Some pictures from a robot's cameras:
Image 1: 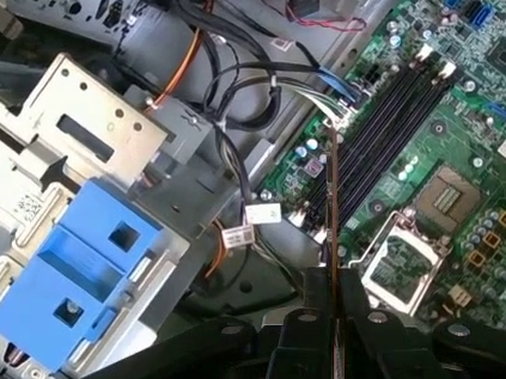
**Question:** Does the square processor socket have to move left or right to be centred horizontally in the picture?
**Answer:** left

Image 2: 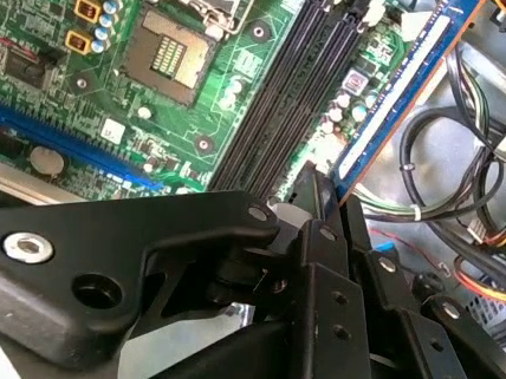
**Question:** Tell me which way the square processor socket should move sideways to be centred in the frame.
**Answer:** right

